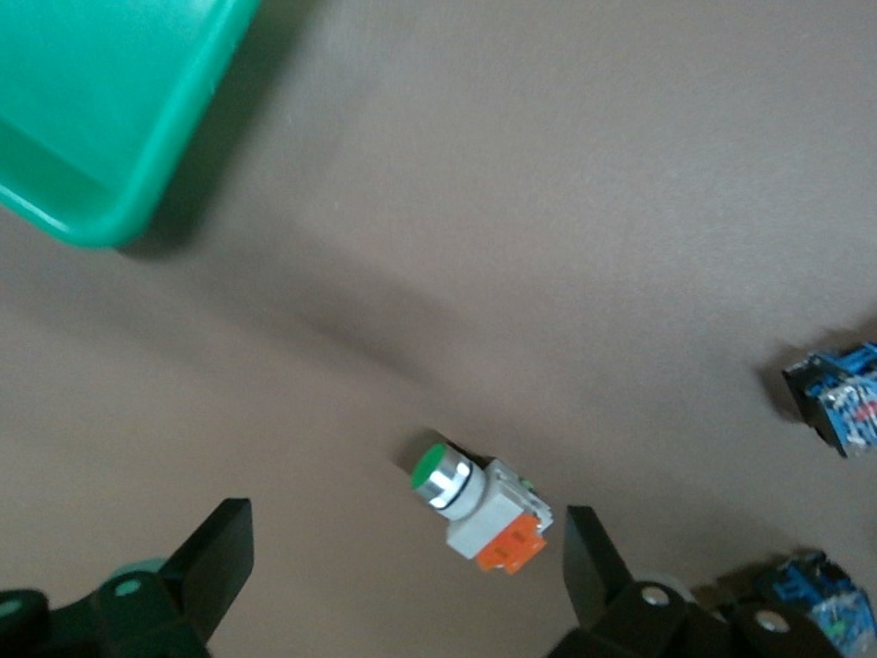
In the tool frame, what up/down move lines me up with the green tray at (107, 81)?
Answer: 15.8cm up.
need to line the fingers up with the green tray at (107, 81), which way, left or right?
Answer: Left.
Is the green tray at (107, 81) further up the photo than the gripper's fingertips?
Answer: Yes.
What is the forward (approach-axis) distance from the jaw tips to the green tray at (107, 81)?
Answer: 5.7cm.
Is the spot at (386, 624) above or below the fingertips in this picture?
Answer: Below.
